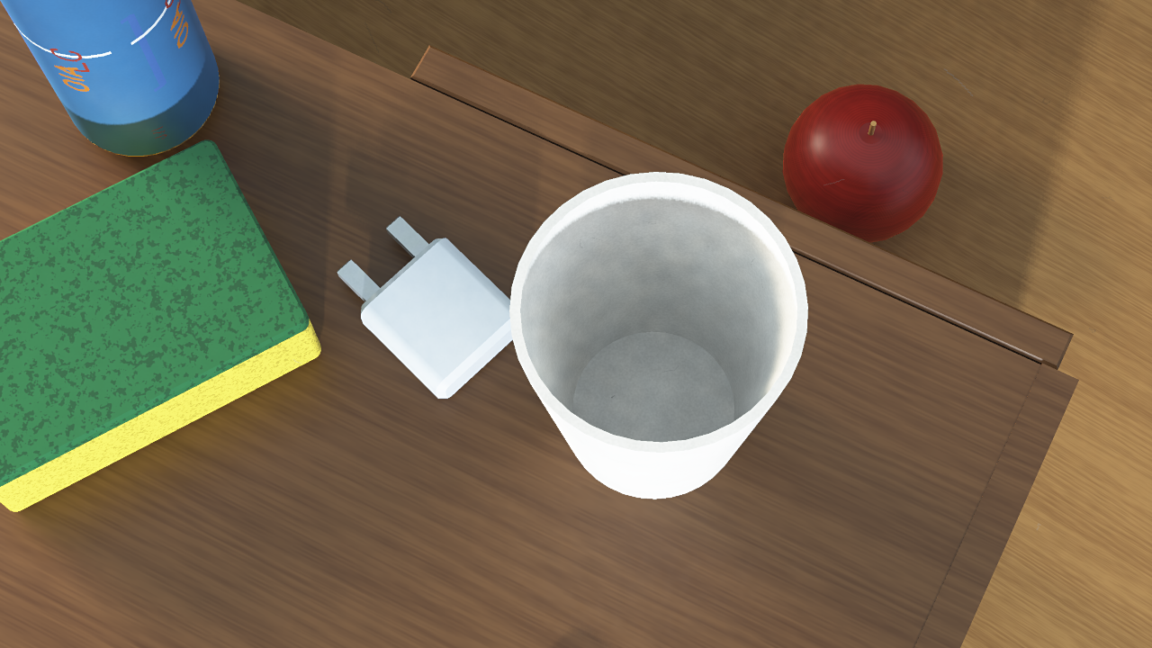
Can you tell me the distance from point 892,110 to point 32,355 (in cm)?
42.7

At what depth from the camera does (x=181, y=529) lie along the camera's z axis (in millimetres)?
651

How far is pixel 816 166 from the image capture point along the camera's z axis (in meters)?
0.906

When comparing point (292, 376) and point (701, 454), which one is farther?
point (292, 376)

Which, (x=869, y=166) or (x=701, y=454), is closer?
(x=701, y=454)

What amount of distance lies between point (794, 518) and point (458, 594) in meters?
0.110

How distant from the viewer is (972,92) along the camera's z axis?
0.980 m

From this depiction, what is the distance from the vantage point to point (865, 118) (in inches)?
35.58

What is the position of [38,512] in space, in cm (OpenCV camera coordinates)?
(-17.3, 6.1, 65.4)

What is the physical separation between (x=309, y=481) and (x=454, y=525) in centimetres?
5.0

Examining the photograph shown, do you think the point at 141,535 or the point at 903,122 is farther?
the point at 903,122

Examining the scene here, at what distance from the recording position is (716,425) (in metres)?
0.654

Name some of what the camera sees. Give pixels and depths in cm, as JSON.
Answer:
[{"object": "charger", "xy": [434, 311], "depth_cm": 65.8}]

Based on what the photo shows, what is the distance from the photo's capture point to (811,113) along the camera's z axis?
918mm

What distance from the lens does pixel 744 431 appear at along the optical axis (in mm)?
568

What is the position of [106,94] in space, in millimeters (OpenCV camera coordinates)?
(-149, -73, 644)

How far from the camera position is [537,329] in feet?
1.949

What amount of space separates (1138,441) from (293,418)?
1.423 ft
